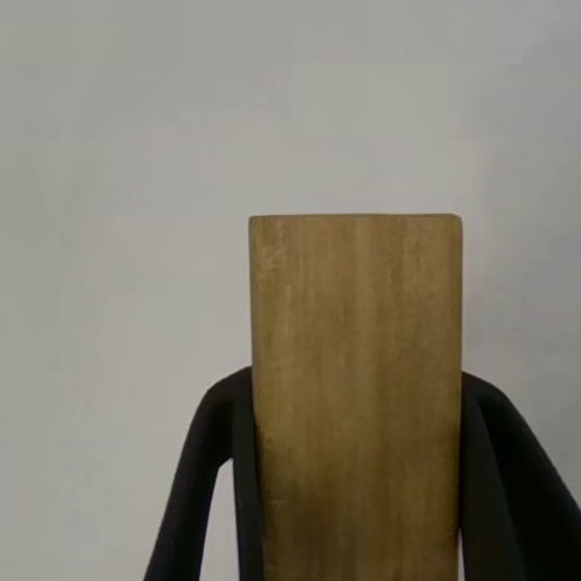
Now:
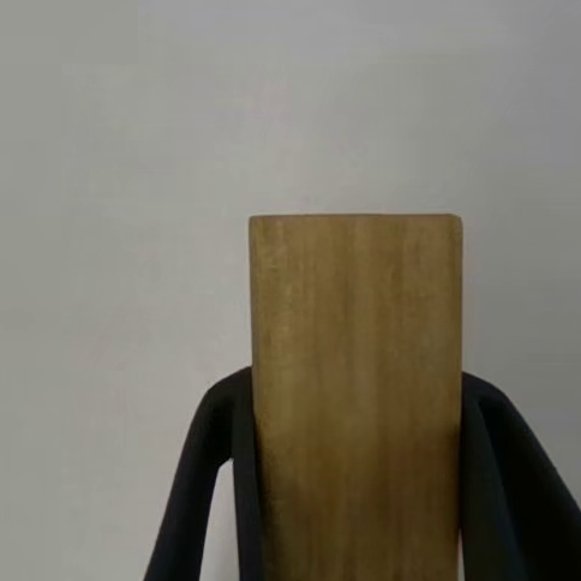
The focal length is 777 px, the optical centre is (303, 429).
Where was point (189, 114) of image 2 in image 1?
[560, 94]
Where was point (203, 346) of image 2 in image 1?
[507, 273]
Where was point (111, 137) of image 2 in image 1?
[494, 91]
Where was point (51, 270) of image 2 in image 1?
[411, 176]
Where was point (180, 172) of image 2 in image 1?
[538, 136]
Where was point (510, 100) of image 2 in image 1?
out of view
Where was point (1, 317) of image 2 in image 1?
[361, 199]
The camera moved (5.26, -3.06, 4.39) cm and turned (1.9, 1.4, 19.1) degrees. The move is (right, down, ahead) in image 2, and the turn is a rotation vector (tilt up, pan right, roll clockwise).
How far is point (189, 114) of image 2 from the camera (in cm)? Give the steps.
Same point in image 1: (560, 94)
Lens distortion: small
Corrected for the turn = (560, 94) rotated by (-1.9, -1.4, -19.1) degrees = (419, 65)
Shift in x = 419 - 189 = 230 px
Pixels from centre = 419 - 303 = 116 px
Depth = (focal length * move right - pixels from centre * move ahead) / shift = (777 * 5.26 - 116 * 4.39) / 230 = (4087.02 - 509.24) / 230 = 3577.78 / 230 = 15.6 cm
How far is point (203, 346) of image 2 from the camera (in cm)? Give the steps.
Same point in image 1: (507, 273)
Lens distortion: small
Corrected for the turn = (507, 273) rotated by (-1.9, -1.4, -19.1) degrees = (429, 246)
Shift in x = 429 - 203 = 226 px
Pixels from centre = 429 - 303 = 126 px
Depth = (focal length * move right - pixels from centre * move ahead) / shift = (777 * 5.26 - 126 * 4.39) / 226 = (4087.02 - 553.14) / 226 = 3533.88 / 226 = 15.6 cm
